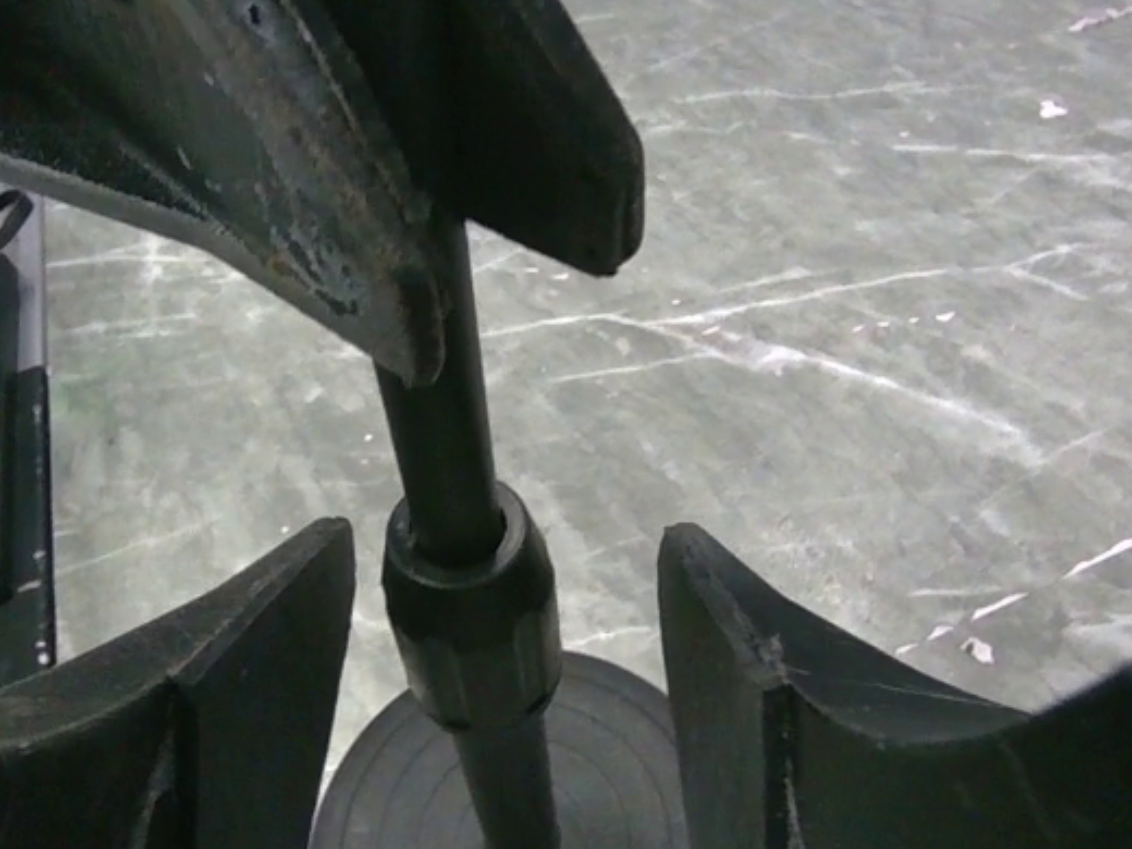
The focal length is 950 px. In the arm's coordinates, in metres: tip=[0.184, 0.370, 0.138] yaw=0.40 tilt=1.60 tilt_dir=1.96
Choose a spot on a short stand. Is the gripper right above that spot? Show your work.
Short stand: at (497, 841)
Going straight down, the gripper lands at: (597, 807)
Offset right in the image ≈ -0.019 m
Offset up in the image ≈ -0.016 m
Image right, in the arm's axes = (cos(yaw), sin(yaw)) = (cos(0.40), sin(0.40)) = (0.921, 0.389)
Image up, in the arm's axes = (-sin(yaw), cos(yaw)) = (-0.389, 0.921)
Move = offset right × image right + offset up × image up = -0.019 × (0.921, 0.389) + (-0.016) × (-0.389, 0.921) = (-0.011, -0.022) m
New position = tip + move = (0.184, 0.370) + (-0.011, -0.022) = (0.173, 0.348) m
Length of the move = √((-0.011)² + (-0.022)²) = 0.025 m
Lined up (within 0.02 m)? 0.025 ≥ 0.02, so no
